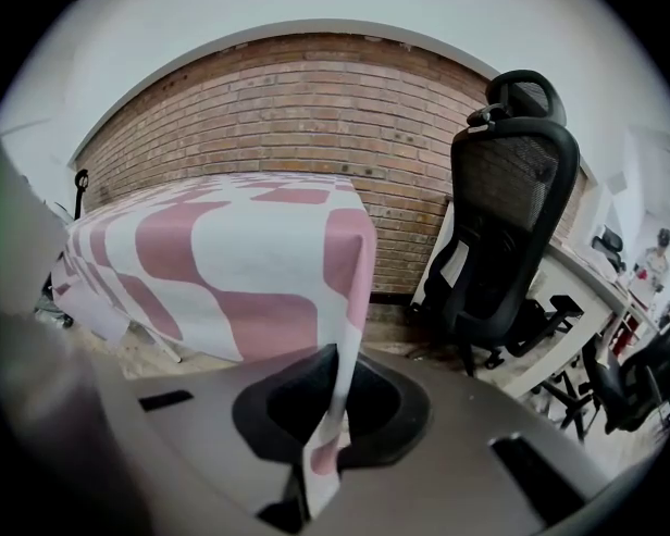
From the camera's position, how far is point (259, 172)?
703 mm

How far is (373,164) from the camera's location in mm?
667

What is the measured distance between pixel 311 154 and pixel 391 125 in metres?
0.38

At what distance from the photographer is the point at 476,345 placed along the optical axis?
42.4 centimetres

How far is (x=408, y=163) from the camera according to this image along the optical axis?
649mm

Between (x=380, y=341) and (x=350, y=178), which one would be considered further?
(x=380, y=341)

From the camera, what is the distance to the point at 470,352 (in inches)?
26.89

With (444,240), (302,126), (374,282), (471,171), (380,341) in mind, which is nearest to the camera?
(471,171)

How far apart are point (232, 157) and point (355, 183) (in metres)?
0.64

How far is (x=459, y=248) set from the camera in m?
0.50

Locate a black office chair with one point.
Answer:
[510, 203]

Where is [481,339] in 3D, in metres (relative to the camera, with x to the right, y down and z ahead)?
(0.472, 0.235, 0.401)

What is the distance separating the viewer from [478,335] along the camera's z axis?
41.1cm

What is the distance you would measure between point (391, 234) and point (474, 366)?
903 millimetres

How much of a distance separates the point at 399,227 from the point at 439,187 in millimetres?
295

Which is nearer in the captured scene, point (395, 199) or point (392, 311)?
point (395, 199)

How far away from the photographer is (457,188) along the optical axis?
51.4 cm

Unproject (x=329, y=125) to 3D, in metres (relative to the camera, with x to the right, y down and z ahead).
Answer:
(-0.029, -0.622, 0.584)
